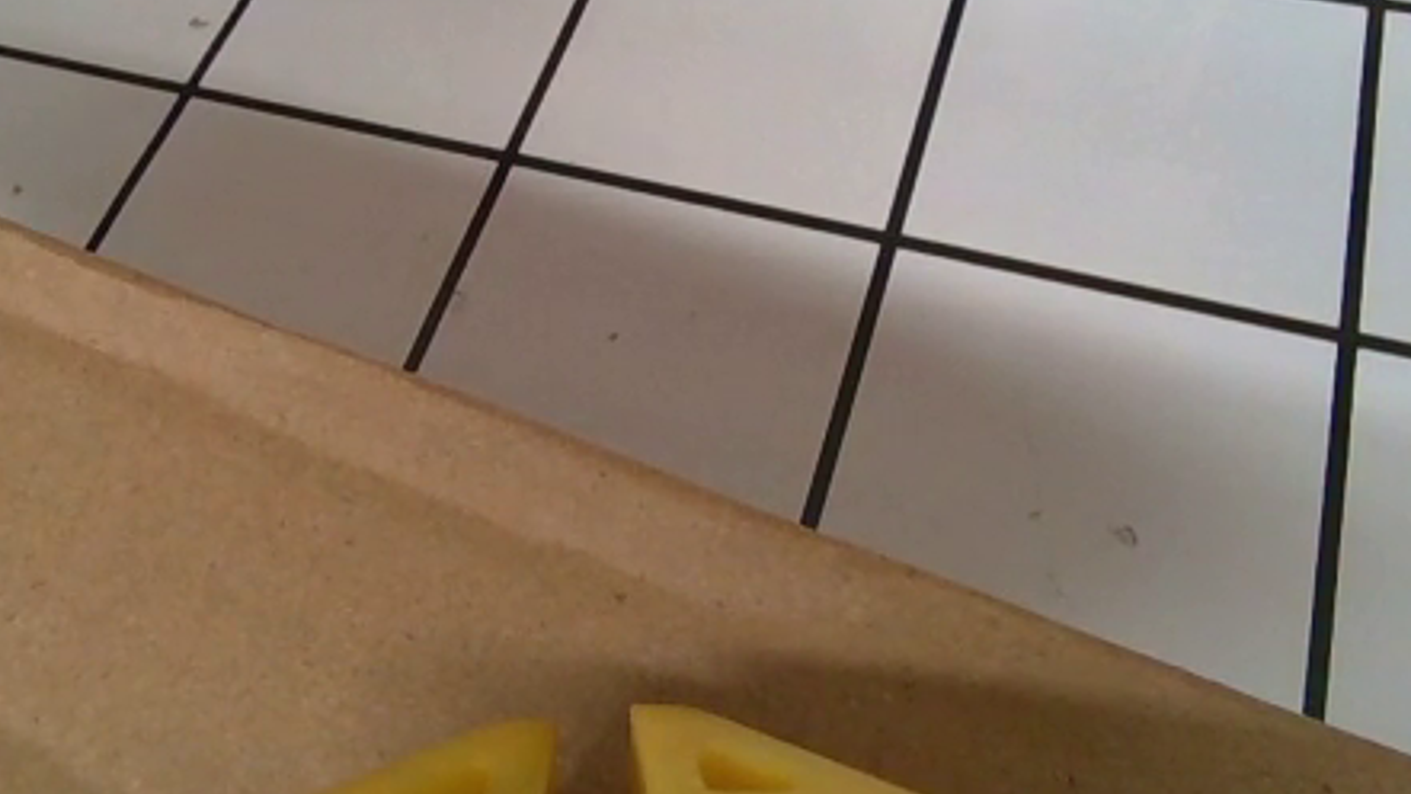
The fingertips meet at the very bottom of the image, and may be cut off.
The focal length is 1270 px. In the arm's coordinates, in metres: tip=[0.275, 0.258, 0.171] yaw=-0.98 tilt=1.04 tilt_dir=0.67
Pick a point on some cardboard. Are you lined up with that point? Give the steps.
Cardboard: pixel (110, 565)
Where the gripper would land, going straight down: (597, 789)
Gap right in the image ≈ -0.043 m
Gap up in the image ≈ 0.020 m
Image right, in the arm's axes = (cos(yaw), sin(yaw)) = (cos(-0.98), sin(-0.98)) = (0.557, -0.830)
Image up, in the arm's axes = (-sin(yaw), cos(yaw)) = (0.830, 0.557)
Move = gap right × image right + gap up × image up = -0.043 × (0.557, -0.830) + 0.020 × (0.830, 0.557) = (-0.007, 0.047) m
Goal = tip + move = (0.275, 0.258) + (-0.007, 0.047) = (0.268, 0.305) m
Distance to move = √((-0.007)² + 0.047²) = 0.048 m
Lined up (within 0.02 m)? 0.048 ≥ 0.02, so no
